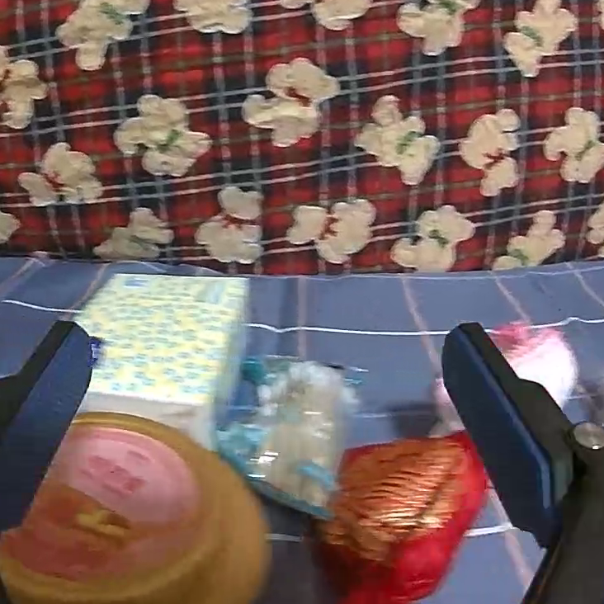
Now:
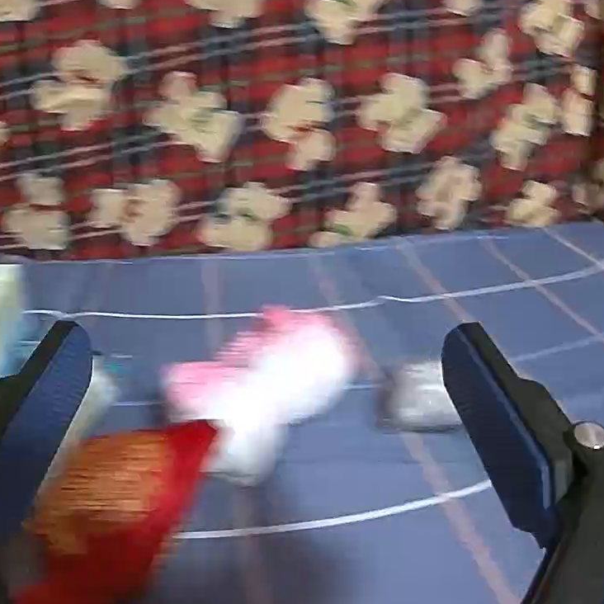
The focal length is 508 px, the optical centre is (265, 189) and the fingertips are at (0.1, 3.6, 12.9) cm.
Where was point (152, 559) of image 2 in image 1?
[450, 561]
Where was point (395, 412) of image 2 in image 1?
out of view
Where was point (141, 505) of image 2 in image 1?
[445, 510]
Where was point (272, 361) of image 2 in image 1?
[525, 373]
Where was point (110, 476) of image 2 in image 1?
[414, 483]
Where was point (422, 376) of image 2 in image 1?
out of view
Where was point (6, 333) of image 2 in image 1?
[241, 347]
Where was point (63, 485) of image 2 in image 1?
[369, 494]
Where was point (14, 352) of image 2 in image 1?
[243, 366]
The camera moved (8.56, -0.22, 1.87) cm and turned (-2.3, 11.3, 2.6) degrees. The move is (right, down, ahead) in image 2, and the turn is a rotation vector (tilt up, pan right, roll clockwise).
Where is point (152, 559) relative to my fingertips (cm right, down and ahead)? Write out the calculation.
In image 1: (450, 561)
Lens distortion: too large to triangulate
Depth by eye ≈ 14.2 cm
Right of the camera ≈ -4.0 cm
Down from the camera ≈ 13.1 cm
Offset = (right, down, depth) − fingertips = (-4.0, 13.1, 14.2) − (0.1, 3.6, 12.9) = (-4.1, 9.5, 1.3) cm
Between the fingers? no
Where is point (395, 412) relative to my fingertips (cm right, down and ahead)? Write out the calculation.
In image 1: out of view, so can't triangulate
Depth by eye ≈ 23.9 cm
Right of the camera ≈ 6.7 cm
Down from the camera ≈ 11.5 cm
Offset = (right, down, depth) − fingertips = (6.7, 11.5, 23.9) − (0.1, 3.6, 12.9) = (6.6, 7.9, 11.0) cm
Between the fingers? no
